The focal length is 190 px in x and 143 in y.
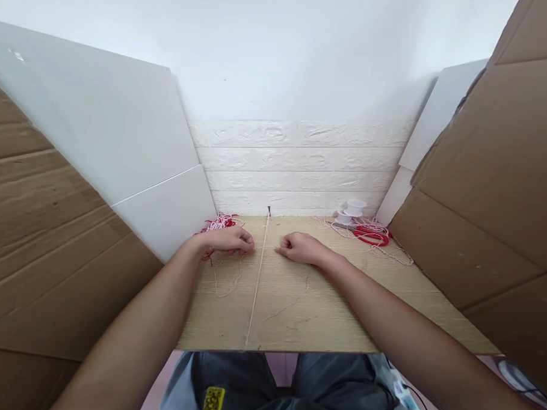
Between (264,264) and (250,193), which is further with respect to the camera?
(250,193)

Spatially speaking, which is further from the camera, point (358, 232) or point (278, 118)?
point (358, 232)

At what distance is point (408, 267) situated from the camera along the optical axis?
0.395 metres

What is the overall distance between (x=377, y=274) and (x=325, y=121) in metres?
0.436

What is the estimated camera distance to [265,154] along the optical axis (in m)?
0.454

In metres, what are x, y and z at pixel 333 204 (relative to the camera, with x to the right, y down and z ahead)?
(0.177, -0.002, 0.554)

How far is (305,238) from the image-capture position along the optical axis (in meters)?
0.391

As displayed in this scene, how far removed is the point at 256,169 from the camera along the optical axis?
486 millimetres

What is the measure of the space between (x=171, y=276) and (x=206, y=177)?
1.018 feet

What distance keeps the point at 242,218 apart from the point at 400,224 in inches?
16.94

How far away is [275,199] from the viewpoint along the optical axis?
552 millimetres

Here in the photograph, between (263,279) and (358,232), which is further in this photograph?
(358,232)

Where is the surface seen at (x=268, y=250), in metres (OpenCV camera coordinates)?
(-0.011, 0.145, 0.452)

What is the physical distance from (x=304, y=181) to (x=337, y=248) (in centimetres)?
23.8

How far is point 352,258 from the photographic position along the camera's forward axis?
0.420 m

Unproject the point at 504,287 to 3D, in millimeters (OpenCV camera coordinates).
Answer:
(321, 152, 248)

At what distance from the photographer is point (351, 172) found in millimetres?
479

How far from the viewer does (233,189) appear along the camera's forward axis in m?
0.536

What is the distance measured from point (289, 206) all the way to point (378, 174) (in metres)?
0.265

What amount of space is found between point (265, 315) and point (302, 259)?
13.3cm

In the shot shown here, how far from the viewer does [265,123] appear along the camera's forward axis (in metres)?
0.408
